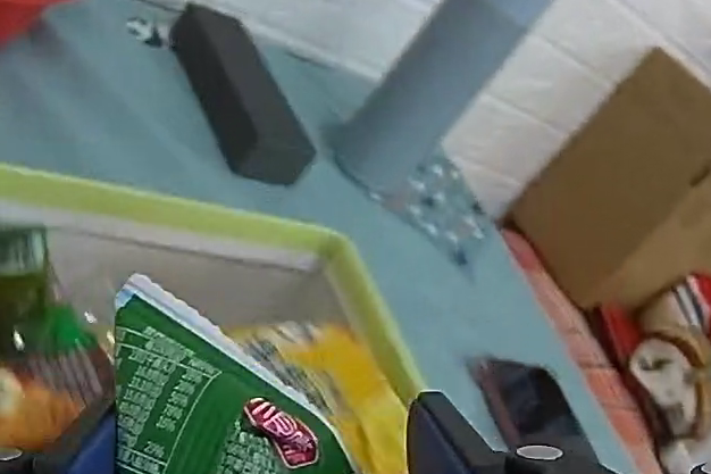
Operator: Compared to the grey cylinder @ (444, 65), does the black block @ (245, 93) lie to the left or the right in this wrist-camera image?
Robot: Left
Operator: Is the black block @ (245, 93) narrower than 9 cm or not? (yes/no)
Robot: Yes
